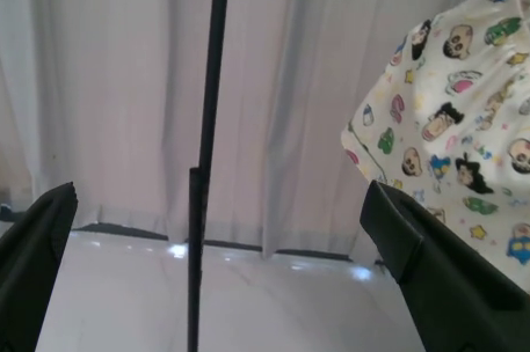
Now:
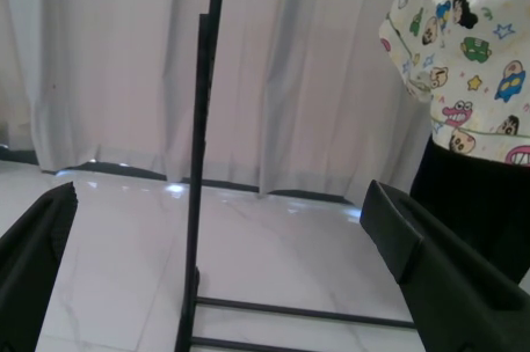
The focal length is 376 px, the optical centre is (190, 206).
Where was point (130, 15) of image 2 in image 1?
[126, 87]
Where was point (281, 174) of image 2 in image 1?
[284, 233]
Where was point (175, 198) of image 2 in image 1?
[177, 258]
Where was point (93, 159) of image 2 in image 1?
[95, 220]
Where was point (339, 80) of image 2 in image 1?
[341, 144]
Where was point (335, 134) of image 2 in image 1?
[339, 196]
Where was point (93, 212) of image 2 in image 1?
[96, 285]
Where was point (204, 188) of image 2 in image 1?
[207, 248]
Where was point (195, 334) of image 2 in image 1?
out of view
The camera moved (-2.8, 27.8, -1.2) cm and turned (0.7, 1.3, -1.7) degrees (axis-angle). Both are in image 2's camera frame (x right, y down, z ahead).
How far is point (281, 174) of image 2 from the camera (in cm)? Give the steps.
In image 1: (284, 233)
Lens distortion: small
Corrected for the turn = (284, 233) rotated by (-0.7, -1.3, 1.7) degrees = (274, 240)
Disparity in y = 240 - 174 = 66 px
Pixels from centre = 240 - 206 = 34 px
Depth = (focal length * move down - pixels from centre * move ahead) / disparity = (376 * 27.8 - 34 * (-1.2)) / 66 = (10452.8 - (-40.8)) / 66 = 10493.6 / 66 = 159.0 cm
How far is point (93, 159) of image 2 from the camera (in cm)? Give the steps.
In image 1: (95, 220)
Lens distortion: small
Corrected for the turn = (95, 220) rotated by (-0.7, -1.3, 1.7) degrees = (85, 222)
Disparity in y = 222 - 159 = 63 px
Pixels from centre = 222 - 206 = 16 px
Depth = (focal length * move down - pixels from centre * move ahead) / disparity = (376 * 27.8 - 16 * (-1.2)) / 63 = (10452.8 - (-19.2)) / 63 = 10472 / 63 = 166.2 cm
